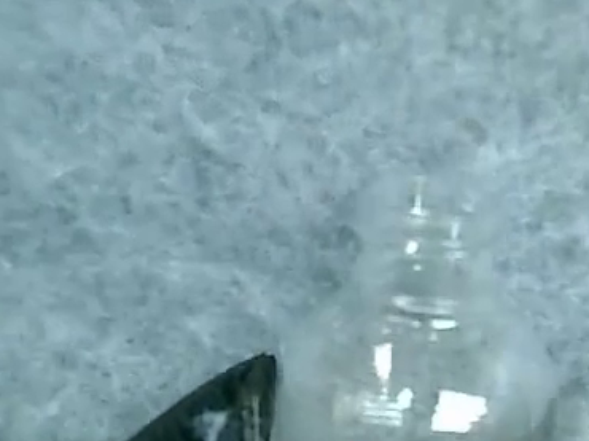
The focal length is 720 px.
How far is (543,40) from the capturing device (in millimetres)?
104

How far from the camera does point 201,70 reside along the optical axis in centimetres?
10.9

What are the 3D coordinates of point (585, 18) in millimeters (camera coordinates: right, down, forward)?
(42, -29, 102)

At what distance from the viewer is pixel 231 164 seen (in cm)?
11.4

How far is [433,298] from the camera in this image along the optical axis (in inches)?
4.65

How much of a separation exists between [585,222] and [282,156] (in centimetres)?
5.0

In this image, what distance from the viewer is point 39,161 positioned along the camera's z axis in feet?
0.382

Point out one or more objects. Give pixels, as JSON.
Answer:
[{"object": "clear bottle", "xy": [416, 341]}]

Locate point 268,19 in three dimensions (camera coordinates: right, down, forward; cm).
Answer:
(-0.4, -2.9, 10.6)

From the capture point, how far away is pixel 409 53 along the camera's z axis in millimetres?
106

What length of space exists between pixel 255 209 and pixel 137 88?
26 mm

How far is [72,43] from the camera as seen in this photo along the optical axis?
109mm

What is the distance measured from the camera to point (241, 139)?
0.112m
